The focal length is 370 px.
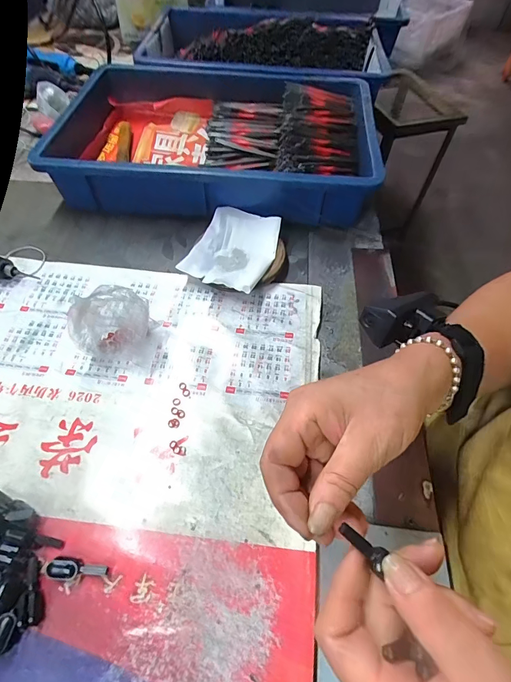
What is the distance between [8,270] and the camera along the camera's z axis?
426 mm

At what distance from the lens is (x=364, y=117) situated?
539 millimetres

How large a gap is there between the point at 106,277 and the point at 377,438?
0.369 metres

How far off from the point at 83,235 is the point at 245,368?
29.5 centimetres

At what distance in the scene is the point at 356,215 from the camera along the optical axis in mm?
464

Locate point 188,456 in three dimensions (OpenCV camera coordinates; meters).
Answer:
(-0.060, 0.102, 0.323)

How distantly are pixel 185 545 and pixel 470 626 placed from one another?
0.200 metres

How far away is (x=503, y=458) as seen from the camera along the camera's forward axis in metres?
0.257

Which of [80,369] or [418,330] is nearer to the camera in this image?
[418,330]

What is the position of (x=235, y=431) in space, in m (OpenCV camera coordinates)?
(-0.018, 0.084, 0.336)

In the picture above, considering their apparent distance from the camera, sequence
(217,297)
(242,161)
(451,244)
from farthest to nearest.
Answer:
(451,244) → (242,161) → (217,297)

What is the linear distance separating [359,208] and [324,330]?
17.1 cm

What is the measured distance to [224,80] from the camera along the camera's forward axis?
59.9cm

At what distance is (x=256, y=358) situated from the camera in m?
0.378

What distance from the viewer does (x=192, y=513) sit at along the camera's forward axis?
0.297m

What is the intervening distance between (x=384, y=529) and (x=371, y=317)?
167mm

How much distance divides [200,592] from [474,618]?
0.592 ft

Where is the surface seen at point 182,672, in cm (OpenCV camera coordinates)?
(-4.9, 22.1, 24.4)

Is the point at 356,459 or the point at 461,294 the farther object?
the point at 461,294

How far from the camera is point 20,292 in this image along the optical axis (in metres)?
0.427

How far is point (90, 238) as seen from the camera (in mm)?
480

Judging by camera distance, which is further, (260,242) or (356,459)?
(260,242)

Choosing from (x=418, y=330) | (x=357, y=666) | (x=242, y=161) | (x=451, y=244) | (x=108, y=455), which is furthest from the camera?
(x=451, y=244)
